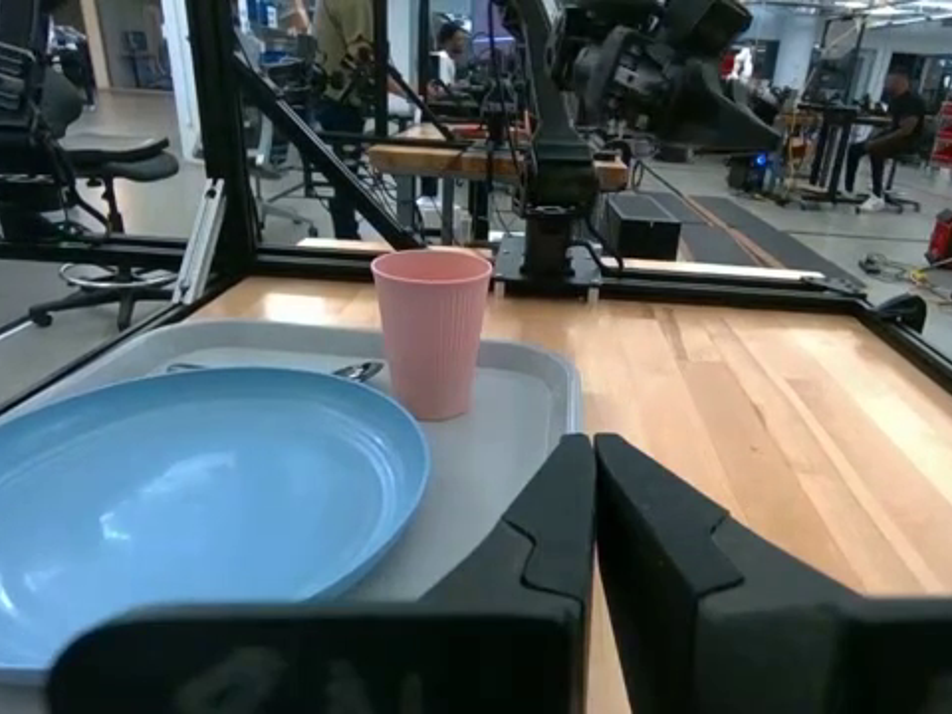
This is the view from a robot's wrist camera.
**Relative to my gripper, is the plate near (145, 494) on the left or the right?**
left

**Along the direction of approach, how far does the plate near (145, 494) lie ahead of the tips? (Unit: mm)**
202 millimeters

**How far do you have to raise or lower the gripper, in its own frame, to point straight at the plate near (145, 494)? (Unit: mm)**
140 millimeters down

